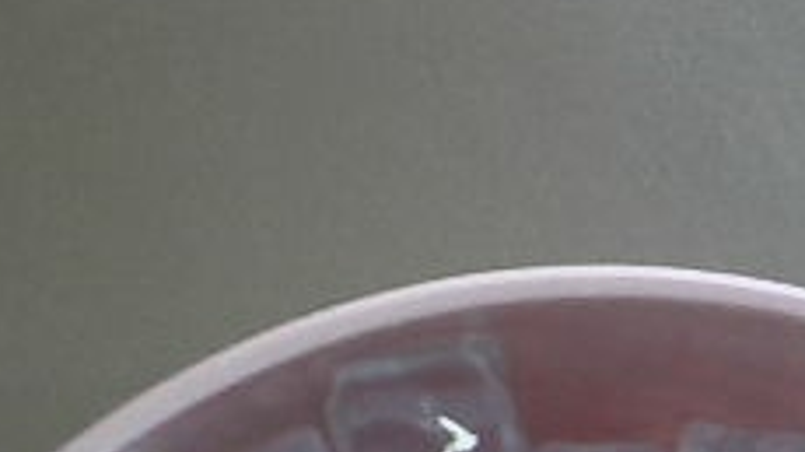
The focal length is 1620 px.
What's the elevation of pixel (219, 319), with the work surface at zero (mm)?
0 mm
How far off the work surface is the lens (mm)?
275 mm
